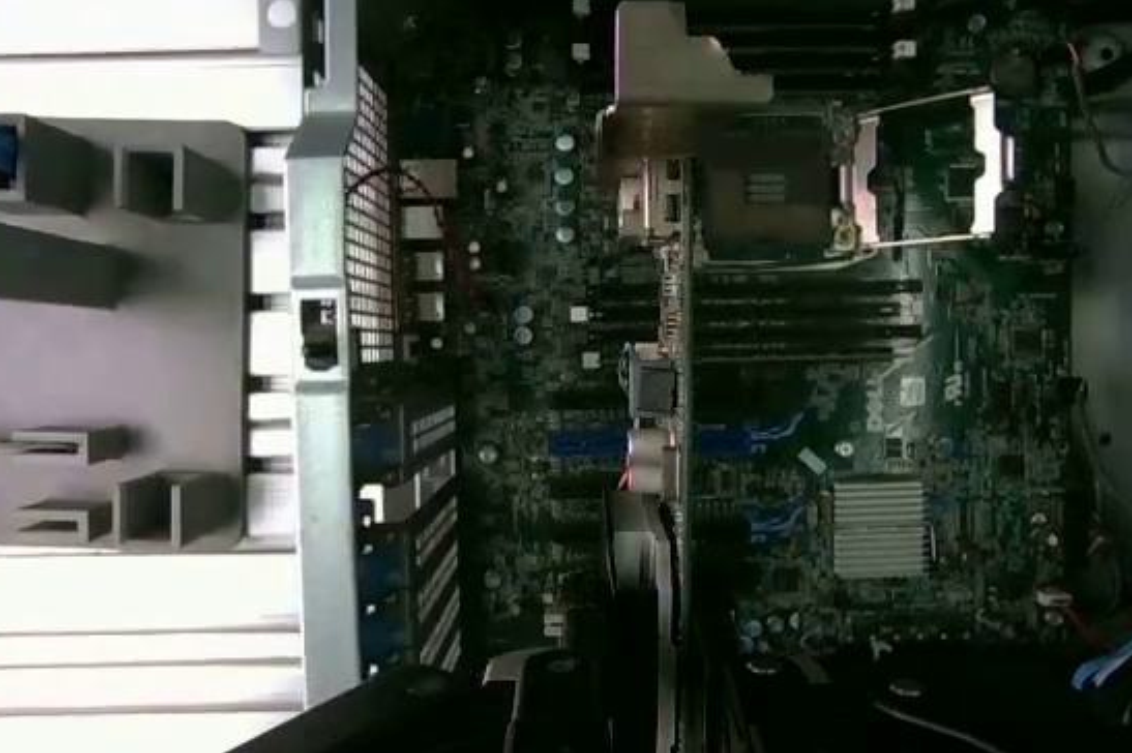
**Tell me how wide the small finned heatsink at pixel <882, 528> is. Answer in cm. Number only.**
4.4

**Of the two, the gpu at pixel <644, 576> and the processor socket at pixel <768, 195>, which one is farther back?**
processor socket

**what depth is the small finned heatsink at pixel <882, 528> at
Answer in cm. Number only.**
37.5

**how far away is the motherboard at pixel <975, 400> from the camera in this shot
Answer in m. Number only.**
0.378

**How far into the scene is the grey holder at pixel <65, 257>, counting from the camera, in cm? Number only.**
35.5

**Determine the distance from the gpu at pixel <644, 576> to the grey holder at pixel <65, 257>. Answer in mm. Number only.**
334

